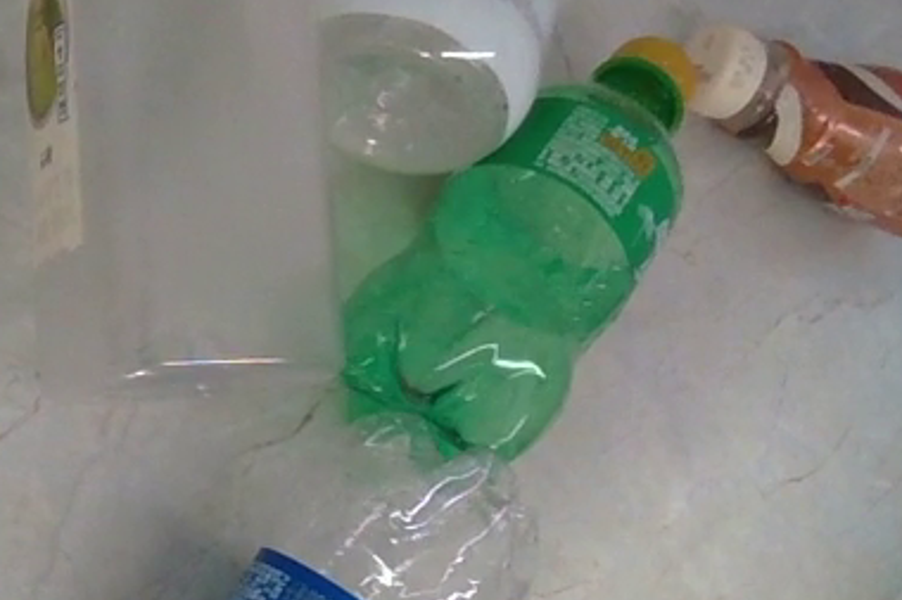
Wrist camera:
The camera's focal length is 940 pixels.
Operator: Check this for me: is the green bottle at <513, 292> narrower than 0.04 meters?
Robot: No
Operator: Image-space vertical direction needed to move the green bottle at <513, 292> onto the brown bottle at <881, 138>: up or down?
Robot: Up
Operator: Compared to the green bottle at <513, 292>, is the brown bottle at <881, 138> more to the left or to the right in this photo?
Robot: Right
